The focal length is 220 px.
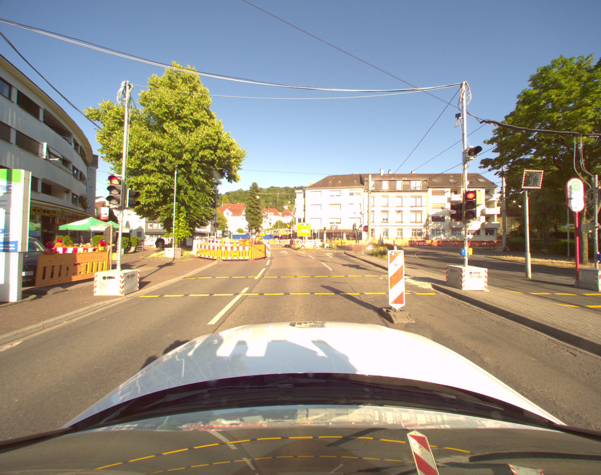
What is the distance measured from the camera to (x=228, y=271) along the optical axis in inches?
420

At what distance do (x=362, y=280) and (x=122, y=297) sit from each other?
23.3ft

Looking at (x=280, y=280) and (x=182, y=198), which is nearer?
(x=280, y=280)

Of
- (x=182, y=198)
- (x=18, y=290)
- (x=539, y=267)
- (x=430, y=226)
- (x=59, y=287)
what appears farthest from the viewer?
(x=430, y=226)

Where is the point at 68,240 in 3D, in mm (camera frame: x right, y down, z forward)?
(-16120, 296, 15369)

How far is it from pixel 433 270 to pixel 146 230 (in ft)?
227

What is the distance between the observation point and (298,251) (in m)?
24.6

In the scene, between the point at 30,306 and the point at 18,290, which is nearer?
the point at 30,306

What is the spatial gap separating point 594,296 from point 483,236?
160ft

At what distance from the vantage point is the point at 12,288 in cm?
524

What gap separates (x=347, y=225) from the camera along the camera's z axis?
48.1 meters

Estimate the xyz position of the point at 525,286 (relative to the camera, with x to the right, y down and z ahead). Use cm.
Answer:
(735, 166, 750)

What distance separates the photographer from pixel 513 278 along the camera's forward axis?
915 centimetres

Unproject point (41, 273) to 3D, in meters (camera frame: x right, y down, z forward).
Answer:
(-7.95, 1.12, 6.80)

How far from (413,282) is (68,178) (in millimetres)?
29209

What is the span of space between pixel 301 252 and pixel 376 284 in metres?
16.5

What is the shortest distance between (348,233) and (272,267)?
42.7 meters

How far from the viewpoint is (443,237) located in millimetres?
46519

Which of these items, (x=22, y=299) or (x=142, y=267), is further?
(x=142, y=267)

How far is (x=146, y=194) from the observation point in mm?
14157

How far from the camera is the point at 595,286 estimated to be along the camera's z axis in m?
7.03

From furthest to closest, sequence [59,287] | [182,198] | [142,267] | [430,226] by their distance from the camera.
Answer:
1. [430,226]
2. [182,198]
3. [142,267]
4. [59,287]

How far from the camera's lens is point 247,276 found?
8.99 m
